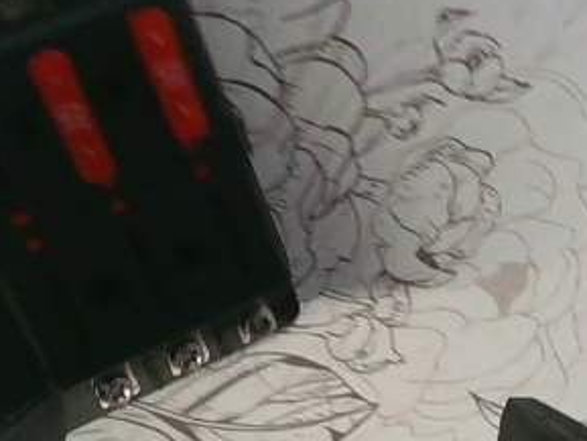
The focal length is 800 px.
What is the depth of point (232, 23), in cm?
14.6
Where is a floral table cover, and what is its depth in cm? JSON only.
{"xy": [581, 94], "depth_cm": 17.2}
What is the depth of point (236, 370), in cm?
17.0
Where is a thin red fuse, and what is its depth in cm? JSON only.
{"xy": [157, 43], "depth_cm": 13.3}
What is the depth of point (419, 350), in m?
0.182
